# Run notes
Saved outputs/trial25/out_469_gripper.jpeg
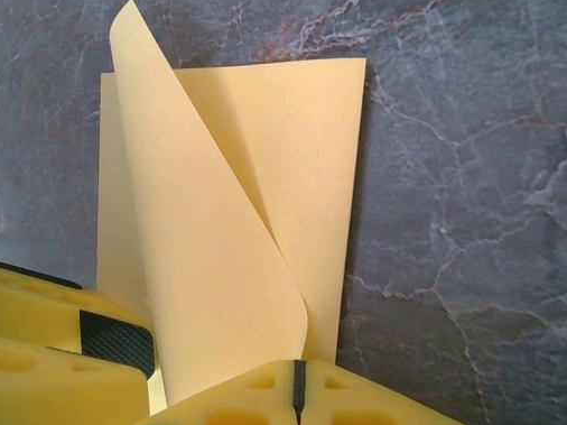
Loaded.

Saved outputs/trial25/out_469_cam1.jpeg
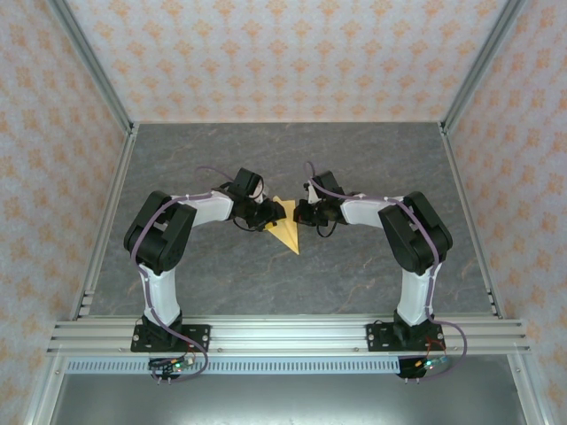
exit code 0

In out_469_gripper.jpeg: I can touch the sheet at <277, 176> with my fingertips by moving 0.6 centimeters left, 3.8 centimeters up and 2.3 centimeters forward.
